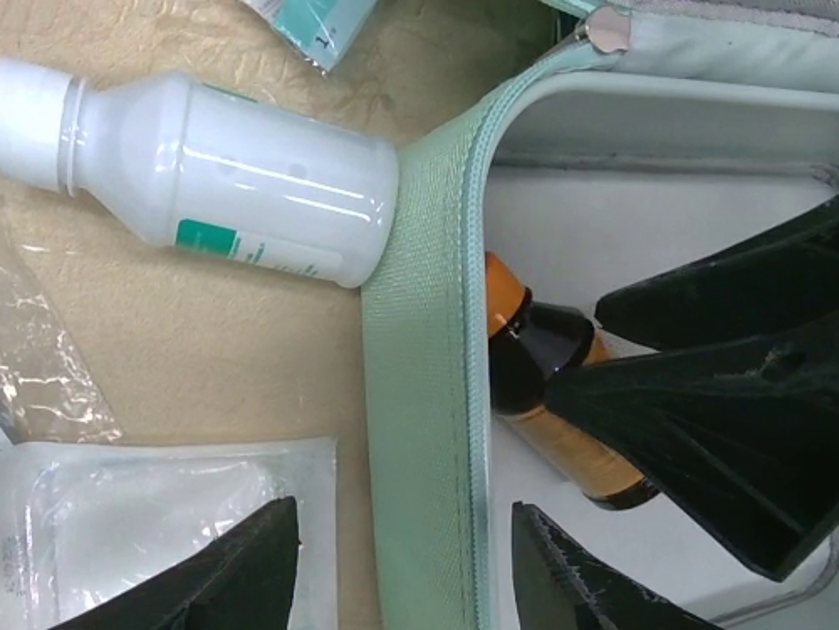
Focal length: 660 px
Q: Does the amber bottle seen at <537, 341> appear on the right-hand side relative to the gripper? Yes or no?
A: Yes
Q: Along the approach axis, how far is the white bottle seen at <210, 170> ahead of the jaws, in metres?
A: Still 0.071 metres.
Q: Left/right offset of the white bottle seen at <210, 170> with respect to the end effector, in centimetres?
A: Approximately 4.8 centimetres to the left.
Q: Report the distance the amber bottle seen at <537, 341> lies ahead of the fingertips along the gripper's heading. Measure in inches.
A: Around 2.6 inches forward.
